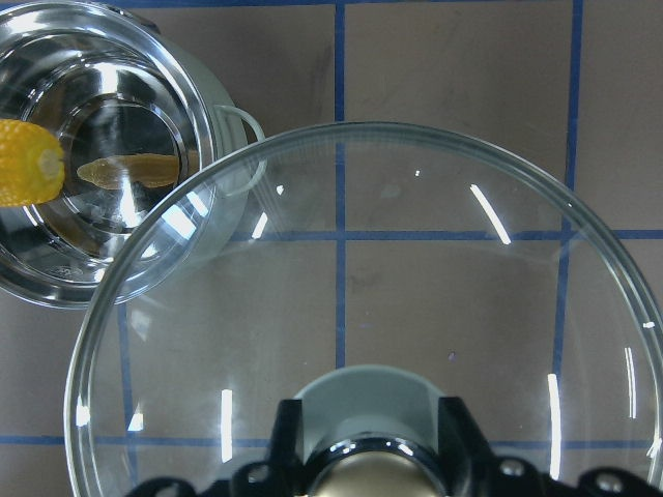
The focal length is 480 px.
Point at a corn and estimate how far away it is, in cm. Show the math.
Pixel: (31, 152)
Opposite edges: (32, 123), (32, 203)
Apparent size = 203 - 123 = 80 px
Actual size ≈ 5.5 cm
Distance = focal length · actual size / apparent size = 480 · 5.5 / 80 = 33.0 cm
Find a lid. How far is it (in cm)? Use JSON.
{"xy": [412, 249], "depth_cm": 50.6}
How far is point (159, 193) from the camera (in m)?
0.466
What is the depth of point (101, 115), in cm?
46.1
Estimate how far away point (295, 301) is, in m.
0.511
